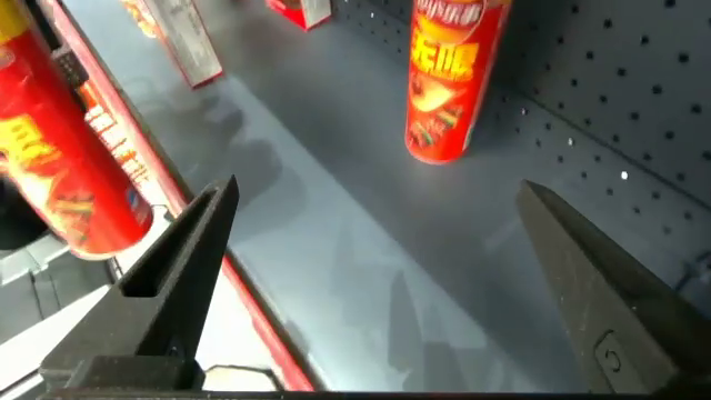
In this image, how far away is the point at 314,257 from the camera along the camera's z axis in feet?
1.079

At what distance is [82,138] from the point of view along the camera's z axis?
24.4cm

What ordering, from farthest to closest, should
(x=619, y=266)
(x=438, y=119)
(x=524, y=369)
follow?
(x=438, y=119), (x=524, y=369), (x=619, y=266)

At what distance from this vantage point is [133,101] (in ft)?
1.467

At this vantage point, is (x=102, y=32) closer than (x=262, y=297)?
No

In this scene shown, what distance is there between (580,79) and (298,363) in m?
0.317

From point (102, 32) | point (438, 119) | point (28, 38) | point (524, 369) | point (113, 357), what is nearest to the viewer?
point (113, 357)

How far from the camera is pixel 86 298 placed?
434mm

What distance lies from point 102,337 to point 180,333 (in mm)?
17

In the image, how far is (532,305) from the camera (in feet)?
0.977

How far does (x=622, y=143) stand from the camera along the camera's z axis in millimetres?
290

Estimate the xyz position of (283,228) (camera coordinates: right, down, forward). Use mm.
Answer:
(-67, 28, 346)

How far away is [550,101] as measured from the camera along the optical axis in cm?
31.8

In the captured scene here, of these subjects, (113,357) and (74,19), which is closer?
(113,357)

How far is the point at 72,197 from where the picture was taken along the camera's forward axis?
0.826ft

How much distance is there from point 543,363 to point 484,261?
8.9 centimetres

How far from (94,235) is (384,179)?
25.1 centimetres

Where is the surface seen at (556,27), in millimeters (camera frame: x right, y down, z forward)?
(154, -132, 275)

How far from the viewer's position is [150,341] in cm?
6.9

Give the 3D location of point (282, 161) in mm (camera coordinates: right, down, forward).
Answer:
(-76, -40, 387)

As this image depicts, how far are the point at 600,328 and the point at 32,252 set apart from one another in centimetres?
59.9

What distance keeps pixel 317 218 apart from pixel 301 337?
10.9 cm

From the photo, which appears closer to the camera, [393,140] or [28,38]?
[28,38]
